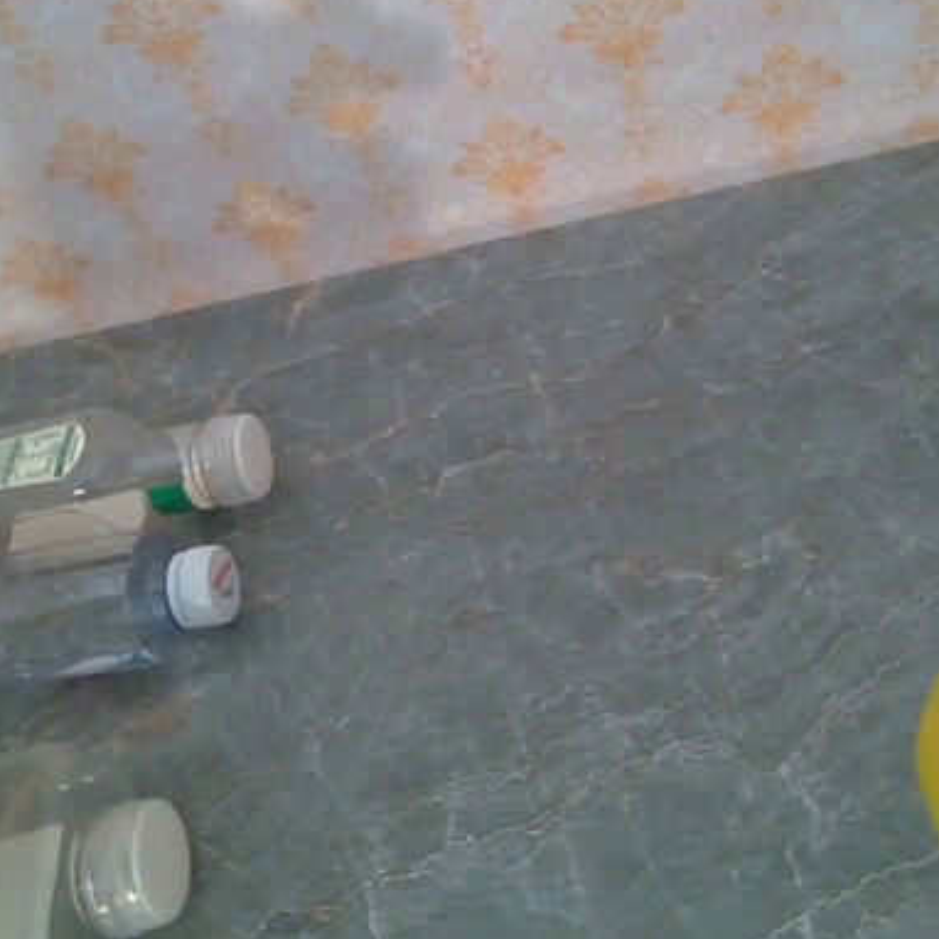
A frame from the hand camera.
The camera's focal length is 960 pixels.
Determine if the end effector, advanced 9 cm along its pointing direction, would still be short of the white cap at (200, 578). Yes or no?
Yes
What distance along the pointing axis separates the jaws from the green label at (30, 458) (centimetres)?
About 29.9 cm, forward only.
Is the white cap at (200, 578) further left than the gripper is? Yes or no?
Yes
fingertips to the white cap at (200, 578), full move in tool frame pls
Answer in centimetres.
In the end effector's frame, the offset from the fingertips to the white cap at (200, 578) is 9.5 cm left, 17.7 cm down and 23.6 cm forward.
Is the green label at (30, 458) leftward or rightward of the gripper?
Left.
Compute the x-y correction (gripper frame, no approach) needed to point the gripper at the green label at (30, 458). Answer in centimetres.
It's 18.4 cm left and 16.0 cm down in the gripper's frame.
